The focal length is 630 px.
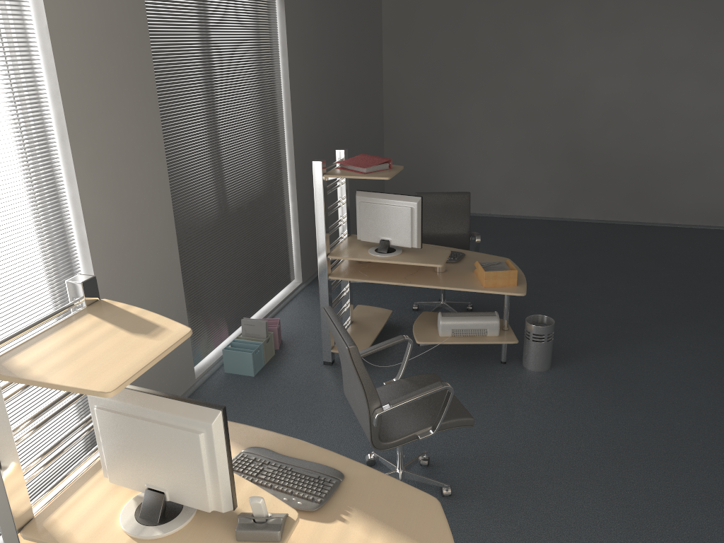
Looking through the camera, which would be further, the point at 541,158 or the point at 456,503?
the point at 541,158

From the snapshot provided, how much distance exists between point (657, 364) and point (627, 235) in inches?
132

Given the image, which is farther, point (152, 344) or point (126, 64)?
point (126, 64)

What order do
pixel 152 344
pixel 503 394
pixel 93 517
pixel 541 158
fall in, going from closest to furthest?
1. pixel 152 344
2. pixel 93 517
3. pixel 503 394
4. pixel 541 158

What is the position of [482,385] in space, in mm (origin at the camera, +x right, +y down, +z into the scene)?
(858, 813, 4463)

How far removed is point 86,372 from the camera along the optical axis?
1761mm

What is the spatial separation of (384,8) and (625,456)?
256 inches

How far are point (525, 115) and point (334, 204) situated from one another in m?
4.43

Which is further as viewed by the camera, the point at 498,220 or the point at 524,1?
the point at 498,220

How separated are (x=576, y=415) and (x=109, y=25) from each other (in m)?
3.65

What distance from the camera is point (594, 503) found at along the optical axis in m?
3.31

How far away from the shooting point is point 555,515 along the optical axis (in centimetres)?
324

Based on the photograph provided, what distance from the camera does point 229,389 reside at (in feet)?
14.8

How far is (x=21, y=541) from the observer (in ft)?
6.62

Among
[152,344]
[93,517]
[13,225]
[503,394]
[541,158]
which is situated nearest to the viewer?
[152,344]

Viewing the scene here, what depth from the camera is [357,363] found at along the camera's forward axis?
2846 millimetres

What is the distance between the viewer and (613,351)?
4.89 m

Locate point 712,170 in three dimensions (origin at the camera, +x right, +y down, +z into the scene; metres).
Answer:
(4.28, -1.23, 7.66)

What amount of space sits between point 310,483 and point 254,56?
12.6 feet

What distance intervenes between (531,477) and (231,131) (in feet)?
10.8

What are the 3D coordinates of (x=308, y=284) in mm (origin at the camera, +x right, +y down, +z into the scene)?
(-546, 134, 6416)

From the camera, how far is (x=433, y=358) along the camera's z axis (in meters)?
4.87

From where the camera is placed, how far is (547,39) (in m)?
7.72
